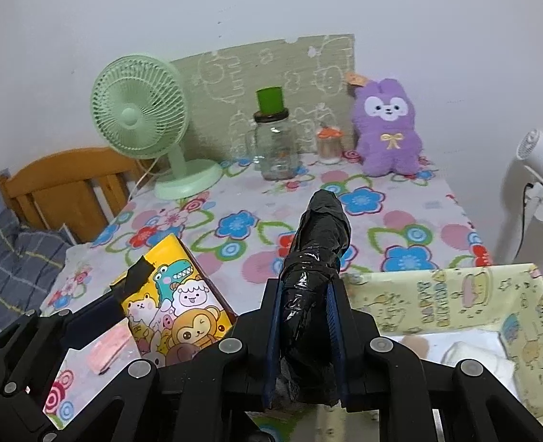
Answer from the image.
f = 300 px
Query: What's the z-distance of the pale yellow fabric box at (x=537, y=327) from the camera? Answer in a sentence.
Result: The picture puts the pale yellow fabric box at (x=537, y=327) at a depth of 162 millimetres.
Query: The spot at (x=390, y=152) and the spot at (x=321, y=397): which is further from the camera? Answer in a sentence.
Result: Seen from the camera, of the spot at (x=390, y=152) and the spot at (x=321, y=397) the further one is the spot at (x=390, y=152).
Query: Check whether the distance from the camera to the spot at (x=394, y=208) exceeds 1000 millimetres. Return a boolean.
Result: false
